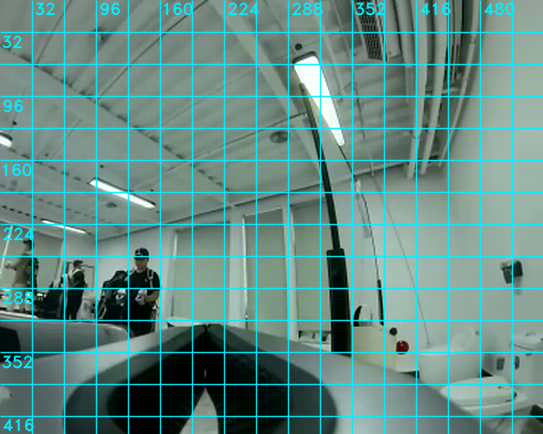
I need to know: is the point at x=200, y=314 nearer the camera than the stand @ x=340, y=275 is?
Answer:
nope
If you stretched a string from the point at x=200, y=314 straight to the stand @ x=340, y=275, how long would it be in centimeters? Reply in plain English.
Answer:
Roughly 379cm in a straight line.
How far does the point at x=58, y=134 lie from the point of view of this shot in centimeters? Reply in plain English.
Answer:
Depth: 173cm.
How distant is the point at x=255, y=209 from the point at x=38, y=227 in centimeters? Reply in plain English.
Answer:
Straight line: 551cm.
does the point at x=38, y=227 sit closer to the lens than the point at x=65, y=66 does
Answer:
nope
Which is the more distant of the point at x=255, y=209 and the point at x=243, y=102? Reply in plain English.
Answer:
The point at x=255, y=209 is the more distant one.
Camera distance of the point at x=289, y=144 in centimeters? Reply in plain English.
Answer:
Somewhere near 270cm.
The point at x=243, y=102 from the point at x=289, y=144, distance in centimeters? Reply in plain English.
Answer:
approx 88cm
